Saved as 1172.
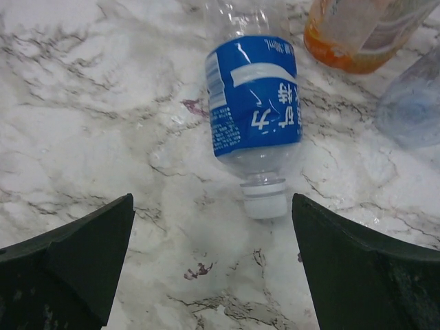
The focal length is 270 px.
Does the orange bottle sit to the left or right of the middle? right
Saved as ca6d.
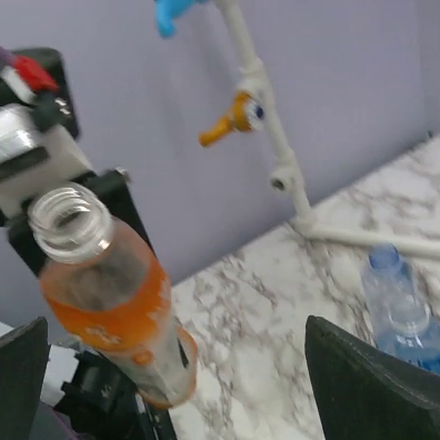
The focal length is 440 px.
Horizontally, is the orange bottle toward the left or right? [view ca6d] left
